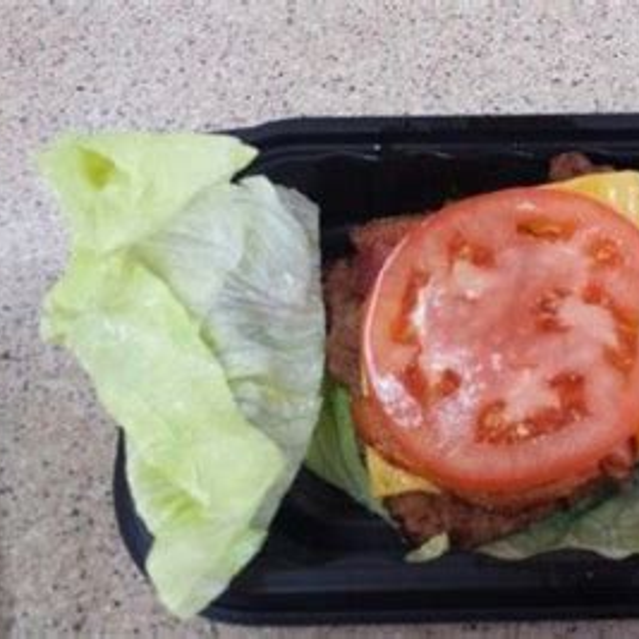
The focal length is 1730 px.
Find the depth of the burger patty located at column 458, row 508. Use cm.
approximately 46.0 cm
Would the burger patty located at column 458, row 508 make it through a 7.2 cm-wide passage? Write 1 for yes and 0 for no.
0
